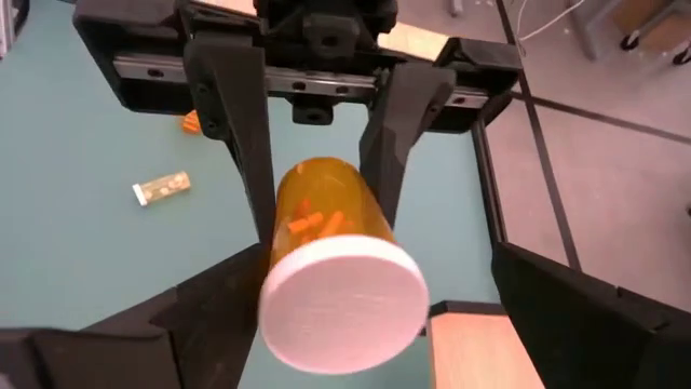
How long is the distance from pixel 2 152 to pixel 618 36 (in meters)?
3.87

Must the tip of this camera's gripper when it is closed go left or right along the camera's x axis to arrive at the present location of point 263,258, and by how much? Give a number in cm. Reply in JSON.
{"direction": "left", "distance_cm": 3.4}

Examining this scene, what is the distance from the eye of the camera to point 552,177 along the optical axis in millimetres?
1940

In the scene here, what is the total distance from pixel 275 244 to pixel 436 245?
1.526 feet

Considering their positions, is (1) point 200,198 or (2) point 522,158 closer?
(1) point 200,198

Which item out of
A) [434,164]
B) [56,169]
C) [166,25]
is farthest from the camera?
[434,164]

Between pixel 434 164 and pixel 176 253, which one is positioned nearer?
pixel 176 253

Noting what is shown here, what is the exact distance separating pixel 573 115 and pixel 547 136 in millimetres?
358

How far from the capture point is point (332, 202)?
101 millimetres

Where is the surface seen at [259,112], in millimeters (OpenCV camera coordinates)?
(-32, -30, 126)

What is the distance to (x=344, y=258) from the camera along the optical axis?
0.247 feet

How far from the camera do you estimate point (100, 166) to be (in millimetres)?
439

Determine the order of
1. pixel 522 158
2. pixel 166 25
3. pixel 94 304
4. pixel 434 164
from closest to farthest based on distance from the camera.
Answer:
pixel 166 25 → pixel 94 304 → pixel 434 164 → pixel 522 158

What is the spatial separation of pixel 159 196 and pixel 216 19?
36.5cm

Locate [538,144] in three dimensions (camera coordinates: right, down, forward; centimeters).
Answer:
(111.5, -30.3, 202.8)

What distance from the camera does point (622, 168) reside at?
2.16 m

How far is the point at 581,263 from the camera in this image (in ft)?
5.68

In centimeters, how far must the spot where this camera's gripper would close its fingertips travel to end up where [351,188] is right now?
2.4

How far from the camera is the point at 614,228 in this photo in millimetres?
1907

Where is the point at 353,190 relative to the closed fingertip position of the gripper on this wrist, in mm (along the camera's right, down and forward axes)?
(-8, -20, 4)

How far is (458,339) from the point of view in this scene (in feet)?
1.04

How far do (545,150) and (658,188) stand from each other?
0.84 meters

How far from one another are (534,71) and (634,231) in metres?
1.16

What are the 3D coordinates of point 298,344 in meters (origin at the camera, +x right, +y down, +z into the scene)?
(-0.012, 0.036, 0.086)

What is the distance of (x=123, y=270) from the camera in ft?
1.30

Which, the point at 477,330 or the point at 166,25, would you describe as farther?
the point at 477,330

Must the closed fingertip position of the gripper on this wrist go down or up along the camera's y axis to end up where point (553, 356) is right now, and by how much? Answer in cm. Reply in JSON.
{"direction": "down", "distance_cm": 1.8}
